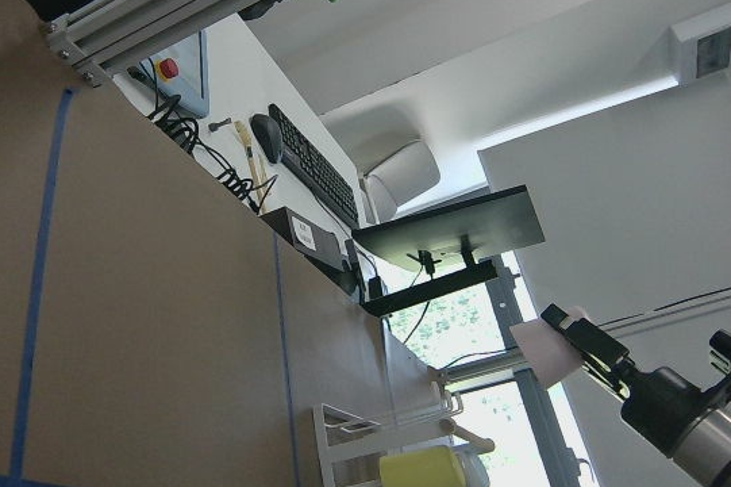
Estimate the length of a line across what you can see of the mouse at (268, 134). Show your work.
Physical size ≈ 9.2 cm
Edge pixels: (257, 114), (281, 157)
Size in the image = √((281 - 257)² + (157 - 114)²) = 49 px
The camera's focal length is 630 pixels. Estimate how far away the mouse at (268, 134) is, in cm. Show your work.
Depth = focal length · physical size / size in the image = 630 · 9.2 / 49 = 118.3 cm
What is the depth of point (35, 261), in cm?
47.7
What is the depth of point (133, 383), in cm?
51.5
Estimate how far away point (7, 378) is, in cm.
41.7
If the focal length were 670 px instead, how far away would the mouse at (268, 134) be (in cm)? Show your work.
Depth = focal length · physical size / size in the image = 670 · 9.2 / 49 = 125.8 cm
